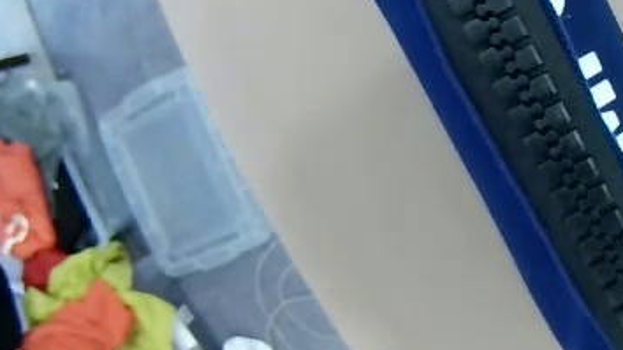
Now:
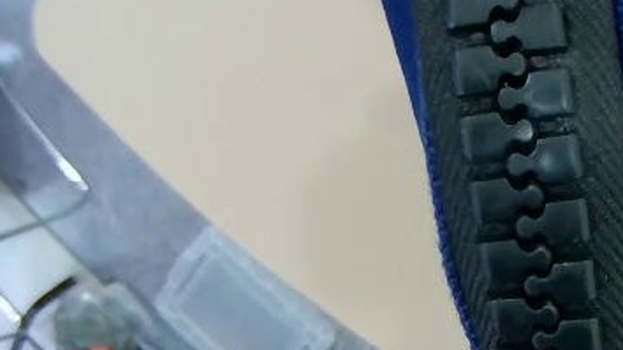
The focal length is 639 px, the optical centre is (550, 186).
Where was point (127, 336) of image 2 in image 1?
[55, 144]
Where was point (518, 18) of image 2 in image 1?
moved
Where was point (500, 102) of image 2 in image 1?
moved
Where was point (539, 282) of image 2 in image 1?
moved
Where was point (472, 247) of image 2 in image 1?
on the gripper
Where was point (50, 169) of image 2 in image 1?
out of view
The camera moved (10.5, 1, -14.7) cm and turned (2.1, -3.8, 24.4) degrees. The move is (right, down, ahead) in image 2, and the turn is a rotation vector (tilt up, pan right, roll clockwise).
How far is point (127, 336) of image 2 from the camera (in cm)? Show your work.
Same point in image 1: (55, 144)
Lens distortion: too large to triangulate
Depth ≈ 120.8 cm
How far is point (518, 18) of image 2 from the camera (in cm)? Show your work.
Same point in image 1: it moved, so can't triangulate
Depth ≈ 7.3 cm
